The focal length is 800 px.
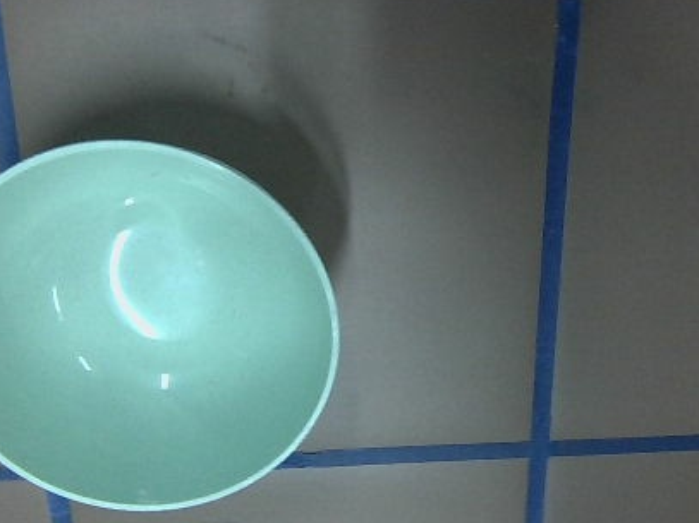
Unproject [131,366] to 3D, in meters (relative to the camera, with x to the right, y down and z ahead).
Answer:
(-0.100, 0.048, 0.378)

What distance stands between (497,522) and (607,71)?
24.0 cm

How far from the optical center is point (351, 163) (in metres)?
0.358

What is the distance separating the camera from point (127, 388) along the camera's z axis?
0.375 meters

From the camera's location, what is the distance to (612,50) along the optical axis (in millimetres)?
345

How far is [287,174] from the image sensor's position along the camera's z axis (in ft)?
1.176

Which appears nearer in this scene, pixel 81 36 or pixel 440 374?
pixel 81 36

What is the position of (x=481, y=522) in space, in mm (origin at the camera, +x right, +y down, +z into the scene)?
(71, 139, 422)

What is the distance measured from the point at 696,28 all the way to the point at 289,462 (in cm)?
28.3

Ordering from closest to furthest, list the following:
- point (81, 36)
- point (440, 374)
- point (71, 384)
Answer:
point (81, 36) → point (71, 384) → point (440, 374)

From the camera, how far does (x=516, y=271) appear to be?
1.237ft

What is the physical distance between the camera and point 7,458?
33.0 cm

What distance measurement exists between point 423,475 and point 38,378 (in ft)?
0.625

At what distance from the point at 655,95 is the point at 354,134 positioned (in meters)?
0.138

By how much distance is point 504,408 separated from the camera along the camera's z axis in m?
0.401

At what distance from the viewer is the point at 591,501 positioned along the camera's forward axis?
421mm

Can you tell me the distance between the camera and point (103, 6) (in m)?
0.334

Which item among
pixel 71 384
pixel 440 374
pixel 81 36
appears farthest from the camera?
pixel 440 374

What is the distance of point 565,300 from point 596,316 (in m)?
0.019

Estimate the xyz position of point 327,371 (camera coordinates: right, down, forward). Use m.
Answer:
(-0.009, 0.046, 0.334)

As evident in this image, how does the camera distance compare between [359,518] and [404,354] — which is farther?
[359,518]

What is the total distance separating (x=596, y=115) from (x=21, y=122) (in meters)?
0.251

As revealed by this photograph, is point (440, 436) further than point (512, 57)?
Yes
